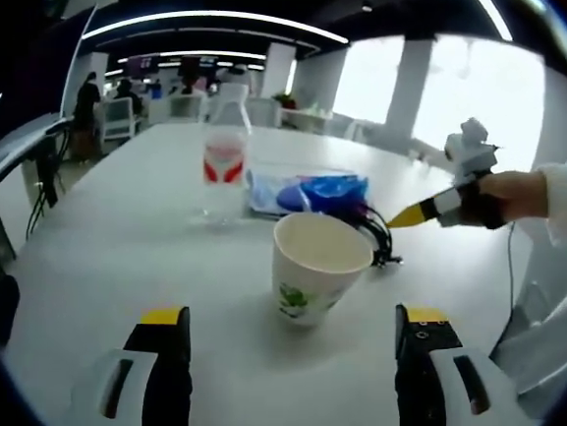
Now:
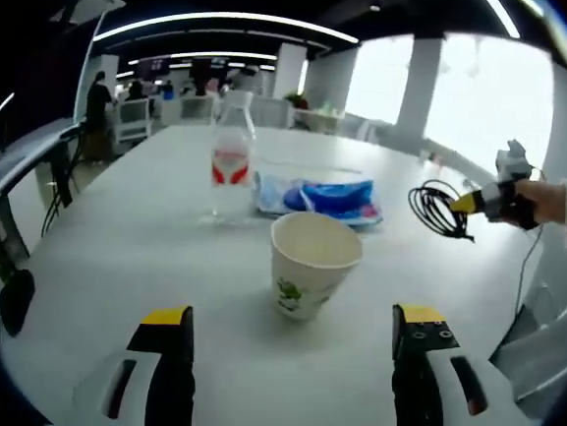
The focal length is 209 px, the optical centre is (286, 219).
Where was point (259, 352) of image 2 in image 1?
[262, 362]
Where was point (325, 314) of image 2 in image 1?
[329, 319]
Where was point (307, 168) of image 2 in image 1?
[298, 167]
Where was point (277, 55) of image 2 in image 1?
[266, 55]
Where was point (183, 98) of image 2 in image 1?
[171, 97]
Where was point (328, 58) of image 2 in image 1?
[317, 58]
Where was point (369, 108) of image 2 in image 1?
[357, 109]
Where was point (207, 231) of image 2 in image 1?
[199, 233]
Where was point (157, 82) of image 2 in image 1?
[146, 80]
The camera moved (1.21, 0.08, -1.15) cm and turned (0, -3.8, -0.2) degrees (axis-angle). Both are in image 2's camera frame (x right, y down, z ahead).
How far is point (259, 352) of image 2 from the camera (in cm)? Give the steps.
Same point in image 1: (262, 362)
Lens distortion: too large to triangulate
Depth by eye ≈ 14.9 cm
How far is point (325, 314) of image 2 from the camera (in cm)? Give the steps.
Same point in image 1: (329, 319)
Lens distortion: too large to triangulate
Depth by eye ≈ 19.1 cm
